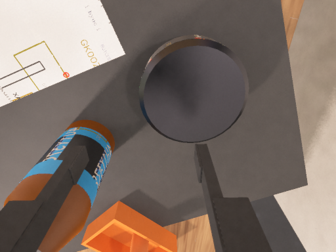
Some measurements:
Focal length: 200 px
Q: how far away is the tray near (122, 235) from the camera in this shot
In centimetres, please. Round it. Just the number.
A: 29
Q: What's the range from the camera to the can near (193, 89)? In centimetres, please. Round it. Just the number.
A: 15
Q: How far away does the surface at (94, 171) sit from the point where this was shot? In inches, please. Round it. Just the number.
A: 6
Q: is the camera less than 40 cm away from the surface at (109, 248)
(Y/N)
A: Y
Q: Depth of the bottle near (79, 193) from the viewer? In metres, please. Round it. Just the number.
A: 0.14
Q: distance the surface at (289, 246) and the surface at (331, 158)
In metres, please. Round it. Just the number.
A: 1.74
